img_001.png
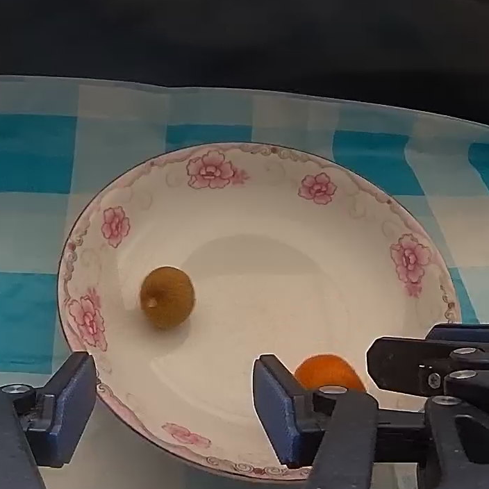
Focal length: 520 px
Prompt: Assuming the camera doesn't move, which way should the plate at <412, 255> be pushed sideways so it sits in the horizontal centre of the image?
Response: left

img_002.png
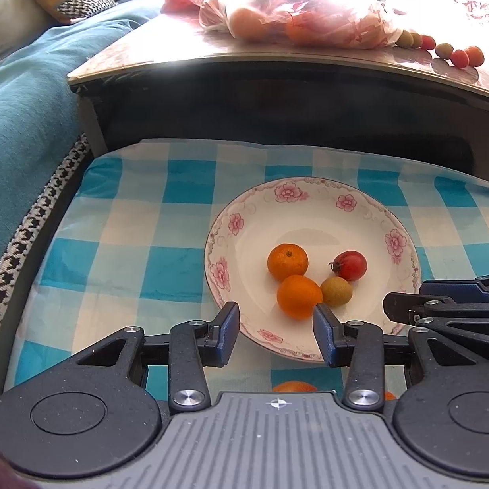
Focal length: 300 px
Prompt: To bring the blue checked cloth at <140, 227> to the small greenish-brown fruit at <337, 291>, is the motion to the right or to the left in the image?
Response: right

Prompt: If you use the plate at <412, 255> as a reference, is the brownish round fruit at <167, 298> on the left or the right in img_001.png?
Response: left

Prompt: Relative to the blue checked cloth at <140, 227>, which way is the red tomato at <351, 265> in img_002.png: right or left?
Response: right

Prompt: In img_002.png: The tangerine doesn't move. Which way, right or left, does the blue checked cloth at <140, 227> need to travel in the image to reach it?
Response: right

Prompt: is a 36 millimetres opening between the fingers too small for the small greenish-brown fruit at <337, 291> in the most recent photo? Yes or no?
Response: No

